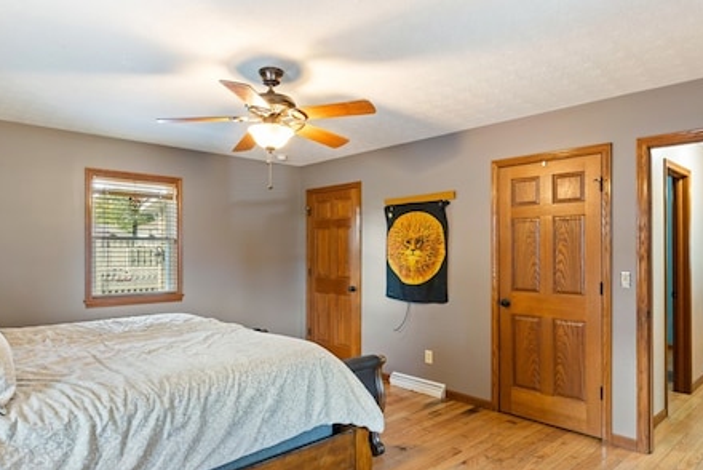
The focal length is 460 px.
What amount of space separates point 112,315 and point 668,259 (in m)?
5.23

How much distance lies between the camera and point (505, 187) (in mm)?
3950

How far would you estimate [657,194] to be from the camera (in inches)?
142

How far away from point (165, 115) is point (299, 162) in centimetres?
213

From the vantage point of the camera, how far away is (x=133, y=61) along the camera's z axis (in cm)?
246

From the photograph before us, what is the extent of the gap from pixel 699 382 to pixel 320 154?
4.36 meters

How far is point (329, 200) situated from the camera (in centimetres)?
536

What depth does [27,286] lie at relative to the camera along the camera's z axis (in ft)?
11.7

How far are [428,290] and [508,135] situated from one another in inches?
60.6

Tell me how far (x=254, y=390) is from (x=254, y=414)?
11cm

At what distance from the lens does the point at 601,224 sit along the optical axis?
346 cm

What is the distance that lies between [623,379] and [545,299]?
727mm

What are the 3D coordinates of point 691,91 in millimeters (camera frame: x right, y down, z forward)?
(2120, -899, 3100)

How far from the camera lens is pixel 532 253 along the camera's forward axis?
380cm

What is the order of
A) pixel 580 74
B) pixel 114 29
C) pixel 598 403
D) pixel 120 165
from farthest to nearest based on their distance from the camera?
pixel 120 165 > pixel 598 403 > pixel 580 74 > pixel 114 29

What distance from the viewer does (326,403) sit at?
237 cm

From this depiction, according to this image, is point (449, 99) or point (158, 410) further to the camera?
point (449, 99)

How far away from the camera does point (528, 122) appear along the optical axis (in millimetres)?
3807

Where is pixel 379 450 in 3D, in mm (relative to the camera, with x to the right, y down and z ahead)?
(175, 1427, 3065)

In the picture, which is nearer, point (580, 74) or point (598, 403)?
point (580, 74)

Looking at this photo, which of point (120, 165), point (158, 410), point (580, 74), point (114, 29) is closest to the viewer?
point (158, 410)

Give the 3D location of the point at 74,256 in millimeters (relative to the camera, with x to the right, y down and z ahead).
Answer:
(-2421, 189, 3811)

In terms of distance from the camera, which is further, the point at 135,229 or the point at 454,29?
the point at 135,229
